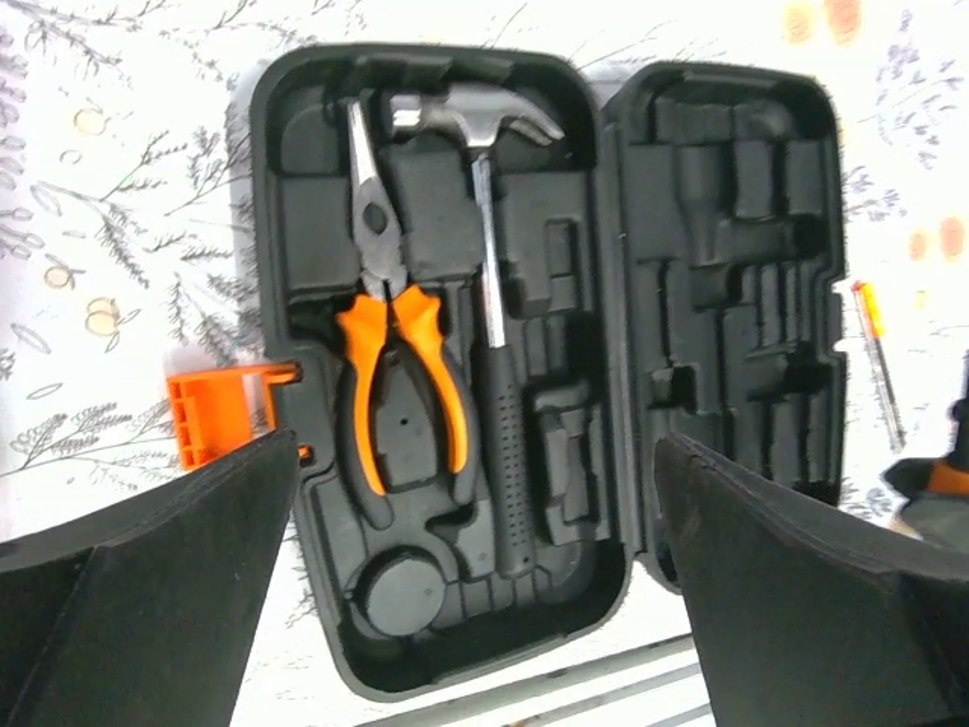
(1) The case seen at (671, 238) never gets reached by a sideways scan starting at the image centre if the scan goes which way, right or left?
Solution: left
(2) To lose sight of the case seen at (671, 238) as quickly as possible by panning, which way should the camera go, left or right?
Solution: left
